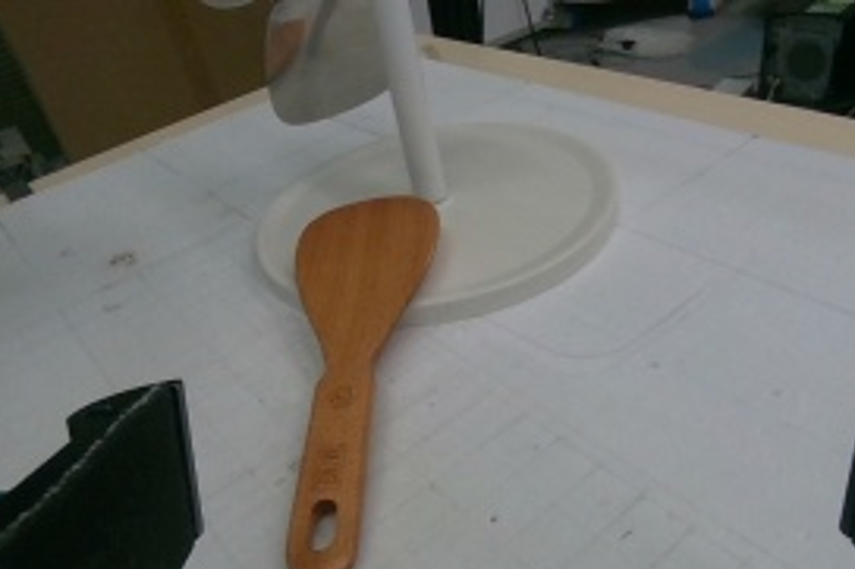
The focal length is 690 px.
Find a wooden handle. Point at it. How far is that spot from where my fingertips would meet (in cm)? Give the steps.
Where the fingertips would meet: at (499, 416), depth ~ 11.2 cm
Wooden handle: at (322, 520), depth ~ 24.3 cm
Ahead = object depth - fingertip depth = 24.3 - 11.2 = 13.1 cm
Right of the fingertips ~ -5.3 cm
Down from the fingertips ~ 4.5 cm
Distance = sqrt(ahead**2 + right**2 + down**2) = sqrt(13.1**2 + (-5.3)**2 + 4.5**2) = 14.8 cm
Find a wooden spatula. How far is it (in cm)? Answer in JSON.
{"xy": [369, 243], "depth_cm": 34.6}
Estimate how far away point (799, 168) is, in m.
0.379
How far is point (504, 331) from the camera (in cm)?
31.1
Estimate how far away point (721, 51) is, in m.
2.299
